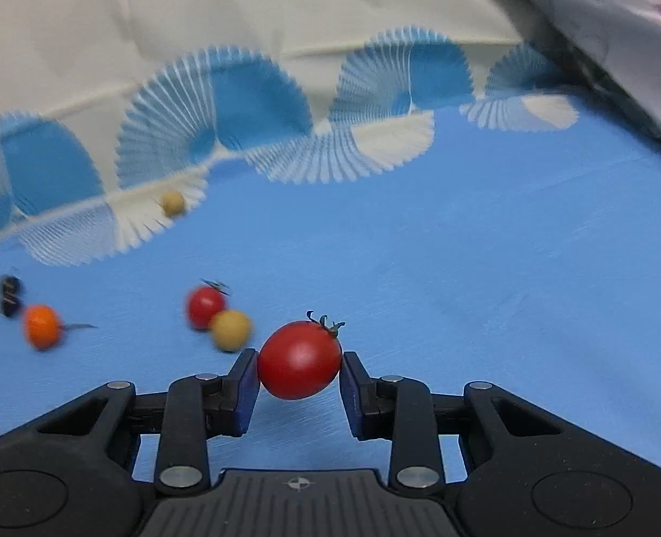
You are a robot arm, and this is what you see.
Is it the spot at 125,282 or the spot at 309,375 that's farther from the camera? Answer: the spot at 125,282
Would you say the spot at 418,466 or the spot at 332,451 is farther from the camera? Answer: the spot at 332,451
Let me know the depth of the spot at 304,376. (in cm) No need to be exact. Don't use digits. Answer: thirteen centimetres
What's the distance to the spot at 545,60 from the camera position (cm)? No need to be exact. Don't use digits. Answer: sixty centimetres
From the viewpoint of this shot, is the spot at 256,310 under 50 centimetres away? Yes or no? Answer: yes
How far is the spot at 418,466 to the spot at 545,60 (cm)? No need to be exact. Don't use digits. Answer: seventy-nine centimetres
